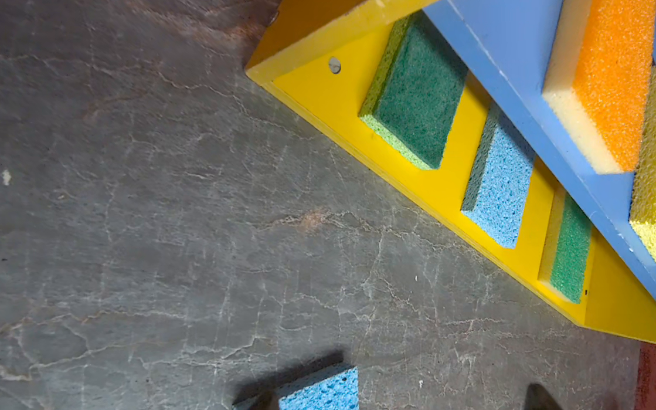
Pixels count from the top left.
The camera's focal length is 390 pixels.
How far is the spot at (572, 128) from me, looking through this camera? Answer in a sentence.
It's roughly 16.9 centimetres from the lens.
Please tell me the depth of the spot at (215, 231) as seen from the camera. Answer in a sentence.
The spot at (215, 231) sits about 23.3 centimetres away.
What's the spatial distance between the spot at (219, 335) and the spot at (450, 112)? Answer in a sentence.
It's about 21.1 centimetres.
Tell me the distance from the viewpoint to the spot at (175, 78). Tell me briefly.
Roughly 22.1 centimetres.
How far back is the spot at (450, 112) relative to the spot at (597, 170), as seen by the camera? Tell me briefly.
10.4 centimetres, approximately.
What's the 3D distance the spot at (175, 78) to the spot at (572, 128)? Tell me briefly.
Around 20.1 centimetres.
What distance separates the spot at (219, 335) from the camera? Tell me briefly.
Roughly 23.6 centimetres from the viewpoint.
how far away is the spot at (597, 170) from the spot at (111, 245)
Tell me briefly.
Approximately 24.6 centimetres.
